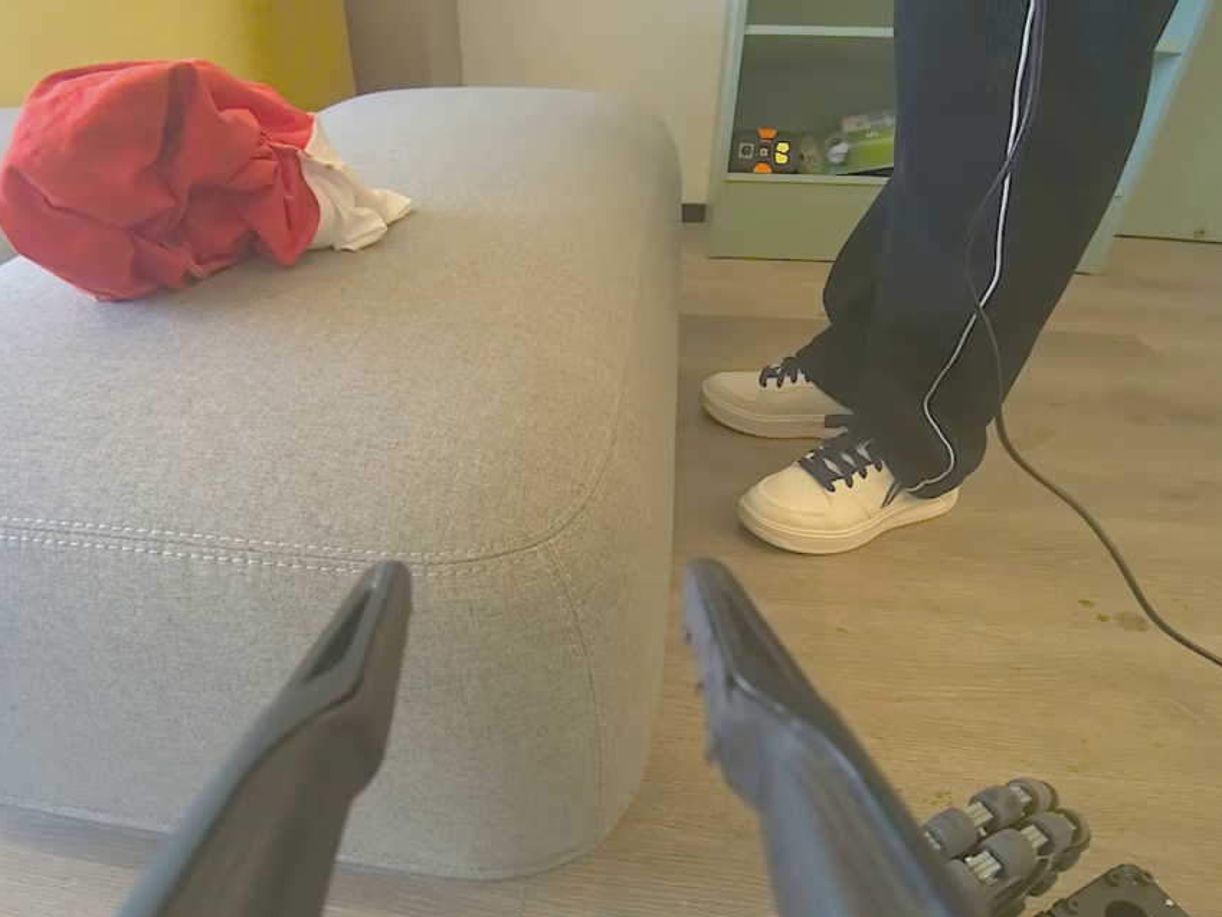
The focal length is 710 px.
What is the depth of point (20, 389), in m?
0.364
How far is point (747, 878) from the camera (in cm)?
52.0
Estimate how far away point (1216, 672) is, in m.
0.658
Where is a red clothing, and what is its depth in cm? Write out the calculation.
Location: (146, 184)
Opposite edges: (142, 62), (159, 285)
Size in the image = sqrt((159 - 142)^2 + (285 - 62)^2) = 224 px
Actual size ≈ 11.8 cm
Distance from the camera = focal length * actual size / size in the image = 710 * 11.8 / 224 = 37.4 cm
